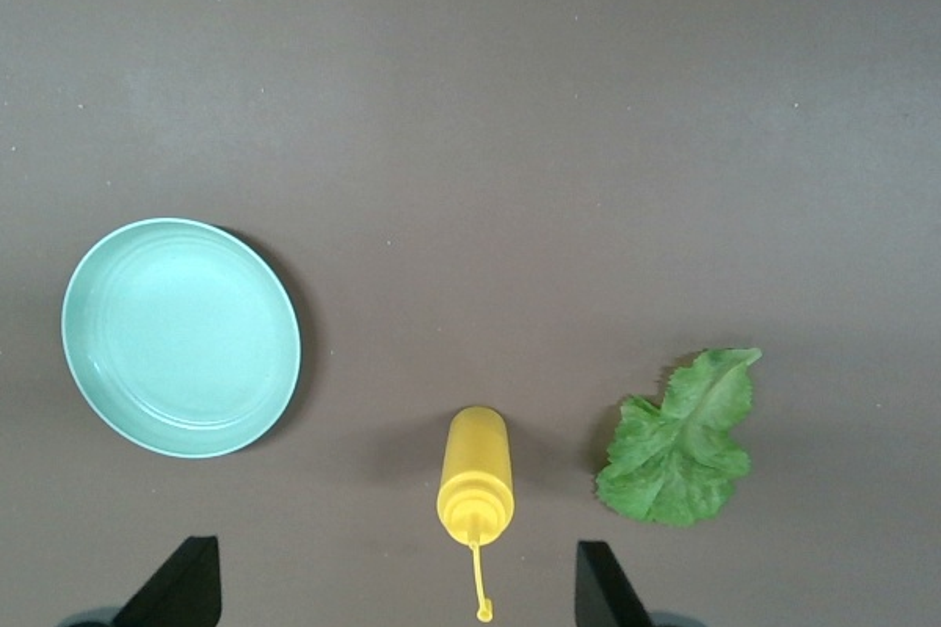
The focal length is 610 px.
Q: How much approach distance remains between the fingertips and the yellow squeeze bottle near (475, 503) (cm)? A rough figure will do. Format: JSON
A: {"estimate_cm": 15}
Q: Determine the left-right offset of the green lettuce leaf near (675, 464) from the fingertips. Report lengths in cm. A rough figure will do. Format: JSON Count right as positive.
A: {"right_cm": 20}
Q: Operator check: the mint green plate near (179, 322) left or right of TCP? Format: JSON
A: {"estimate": "left"}
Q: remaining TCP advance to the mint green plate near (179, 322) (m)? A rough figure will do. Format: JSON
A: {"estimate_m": 0.35}
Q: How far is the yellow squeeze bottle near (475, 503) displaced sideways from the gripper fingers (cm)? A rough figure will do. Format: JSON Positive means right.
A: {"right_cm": 3}
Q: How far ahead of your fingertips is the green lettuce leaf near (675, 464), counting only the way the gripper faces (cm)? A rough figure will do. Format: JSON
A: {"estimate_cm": 32}
